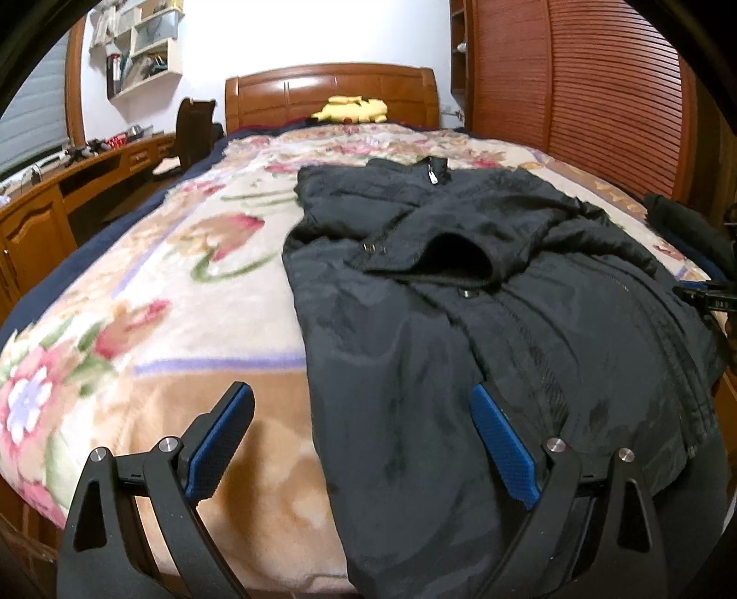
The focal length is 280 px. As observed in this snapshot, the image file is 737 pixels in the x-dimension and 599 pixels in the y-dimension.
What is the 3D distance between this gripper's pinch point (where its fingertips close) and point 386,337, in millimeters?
27

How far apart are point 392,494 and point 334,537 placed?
30mm

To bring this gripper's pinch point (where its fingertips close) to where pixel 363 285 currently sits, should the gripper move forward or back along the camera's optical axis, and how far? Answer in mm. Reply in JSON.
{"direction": "forward", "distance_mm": 66}

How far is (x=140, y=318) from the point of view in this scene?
18.6 cm

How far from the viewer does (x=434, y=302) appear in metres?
0.165

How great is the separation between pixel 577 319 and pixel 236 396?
0.180m

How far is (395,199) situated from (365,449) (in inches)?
11.63

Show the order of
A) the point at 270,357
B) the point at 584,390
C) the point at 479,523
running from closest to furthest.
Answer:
the point at 479,523 < the point at 584,390 < the point at 270,357

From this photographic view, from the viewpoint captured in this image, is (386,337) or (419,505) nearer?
(419,505)

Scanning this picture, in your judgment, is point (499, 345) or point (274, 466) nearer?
point (274, 466)

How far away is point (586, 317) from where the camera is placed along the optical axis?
0.134 m

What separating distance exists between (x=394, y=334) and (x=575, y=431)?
99 mm

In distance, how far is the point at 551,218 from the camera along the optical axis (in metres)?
0.257

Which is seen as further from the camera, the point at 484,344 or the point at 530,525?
the point at 484,344

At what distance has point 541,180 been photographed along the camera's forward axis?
0.414m

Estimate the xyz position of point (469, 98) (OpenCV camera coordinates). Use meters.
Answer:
(0.658, -1.297, 1.287)

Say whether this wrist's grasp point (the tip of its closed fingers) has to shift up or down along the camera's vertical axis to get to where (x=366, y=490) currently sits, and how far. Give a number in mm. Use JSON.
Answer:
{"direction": "down", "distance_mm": 26}

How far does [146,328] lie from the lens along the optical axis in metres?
0.173

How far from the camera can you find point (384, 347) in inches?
5.18

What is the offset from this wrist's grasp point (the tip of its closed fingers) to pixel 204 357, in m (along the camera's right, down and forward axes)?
(-0.089, -0.008, 0.014)

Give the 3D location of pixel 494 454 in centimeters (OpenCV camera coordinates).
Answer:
(4.5, 4.9, 8.1)

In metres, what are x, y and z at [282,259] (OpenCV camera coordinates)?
(-0.072, -0.048, 0.251)

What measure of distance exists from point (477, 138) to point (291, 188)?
1.381 m

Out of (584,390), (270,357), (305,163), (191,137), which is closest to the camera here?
(584,390)

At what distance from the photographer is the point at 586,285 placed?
163 mm

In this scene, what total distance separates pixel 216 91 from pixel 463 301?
6.788 ft

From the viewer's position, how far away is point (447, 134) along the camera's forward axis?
1308 millimetres
